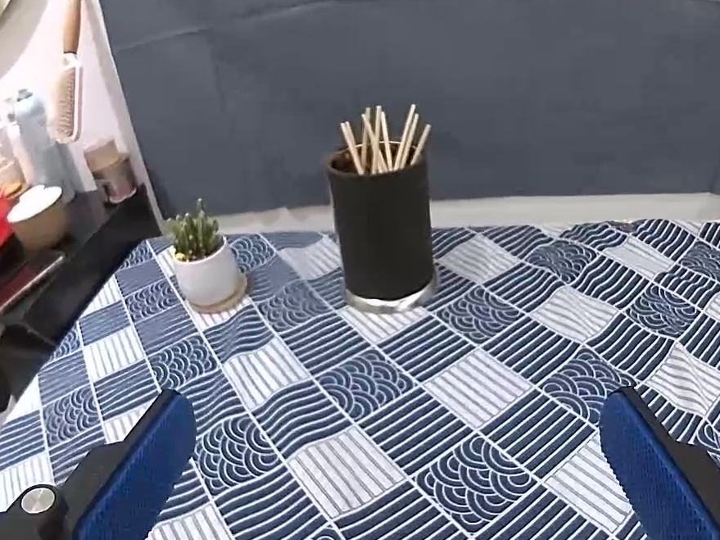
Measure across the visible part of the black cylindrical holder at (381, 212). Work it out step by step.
Physical span ≈ 10.0 cm
Edge pixels: (336, 233), (429, 226)
Span in pixels = √((429 − 336)² + (233 − 226)²) = 93 px
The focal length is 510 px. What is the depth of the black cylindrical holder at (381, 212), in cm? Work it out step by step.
Depth = focal length × physical span ÷ span in pixels = 510 × 10.0 ÷ 93 = 54.8 cm
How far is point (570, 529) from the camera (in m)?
0.32
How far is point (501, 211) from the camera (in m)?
0.75
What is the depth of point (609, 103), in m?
0.64
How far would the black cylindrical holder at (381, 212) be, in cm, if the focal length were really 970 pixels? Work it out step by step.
Depth = focal length × physical span ÷ span in pixels = 970 × 10.0 ÷ 93 = 104.3 cm
